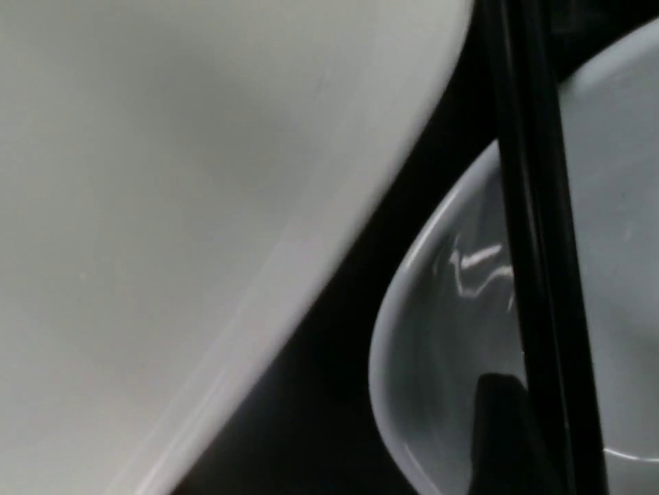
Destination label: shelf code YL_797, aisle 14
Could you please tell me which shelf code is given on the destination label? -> The shelf code is YL_797.
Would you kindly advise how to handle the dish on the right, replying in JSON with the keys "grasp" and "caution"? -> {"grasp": "pinch the rim gently from an unobstructed side", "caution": "avoid knocking it against the neighbouring dish"}
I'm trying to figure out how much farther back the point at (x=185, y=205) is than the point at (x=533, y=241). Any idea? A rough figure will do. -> ~4 cm
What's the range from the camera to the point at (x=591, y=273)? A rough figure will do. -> ~14 cm
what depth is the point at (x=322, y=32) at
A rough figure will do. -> ~14 cm
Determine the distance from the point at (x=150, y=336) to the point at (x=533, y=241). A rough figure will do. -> ~10 cm
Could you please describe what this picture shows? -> A close-up view shows parts of two pale, glossy dishes against a dark background, with a long black bar-like object crossing in front of the one on the right.
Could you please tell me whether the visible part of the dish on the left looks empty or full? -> It looks empty
